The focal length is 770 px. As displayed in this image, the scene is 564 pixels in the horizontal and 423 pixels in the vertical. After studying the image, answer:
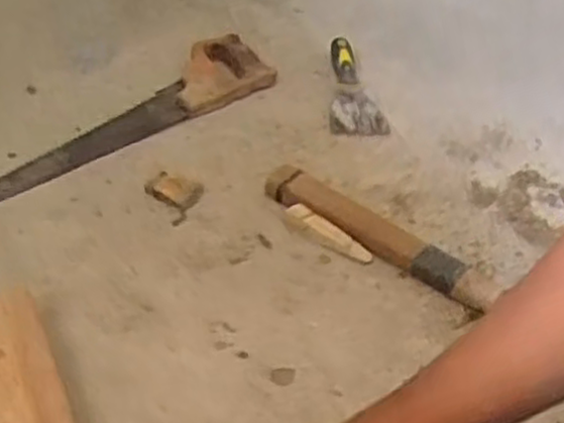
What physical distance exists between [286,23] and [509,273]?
559 millimetres

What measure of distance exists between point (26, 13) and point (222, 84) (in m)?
0.389

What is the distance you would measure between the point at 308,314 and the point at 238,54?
445 mm

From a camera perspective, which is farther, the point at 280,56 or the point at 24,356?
the point at 280,56

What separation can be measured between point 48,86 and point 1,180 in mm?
183

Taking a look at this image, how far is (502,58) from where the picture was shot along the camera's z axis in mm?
1121

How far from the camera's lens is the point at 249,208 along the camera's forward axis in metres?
0.797

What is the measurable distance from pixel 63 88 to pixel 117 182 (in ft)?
0.628

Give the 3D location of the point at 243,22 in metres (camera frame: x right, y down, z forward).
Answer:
(-0.055, -0.271, 1.101)

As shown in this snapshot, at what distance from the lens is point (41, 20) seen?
3.686 feet

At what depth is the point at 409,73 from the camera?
1.058 m

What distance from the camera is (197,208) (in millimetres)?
782

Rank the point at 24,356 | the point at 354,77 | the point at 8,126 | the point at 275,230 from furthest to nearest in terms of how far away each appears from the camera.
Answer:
1. the point at 354,77
2. the point at 8,126
3. the point at 275,230
4. the point at 24,356

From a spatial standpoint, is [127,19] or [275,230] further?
[127,19]

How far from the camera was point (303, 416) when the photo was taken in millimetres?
615

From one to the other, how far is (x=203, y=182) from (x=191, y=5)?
42.2cm

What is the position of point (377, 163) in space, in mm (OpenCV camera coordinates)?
(110, -56, 886)

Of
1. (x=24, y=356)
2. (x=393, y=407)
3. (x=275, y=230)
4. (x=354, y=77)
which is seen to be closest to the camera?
(x=393, y=407)

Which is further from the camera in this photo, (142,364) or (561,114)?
(561,114)

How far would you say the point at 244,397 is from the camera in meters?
0.623

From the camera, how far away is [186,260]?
2.404ft

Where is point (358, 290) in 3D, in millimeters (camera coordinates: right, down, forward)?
(72, 73, 728)

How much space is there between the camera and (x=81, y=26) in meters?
0.990
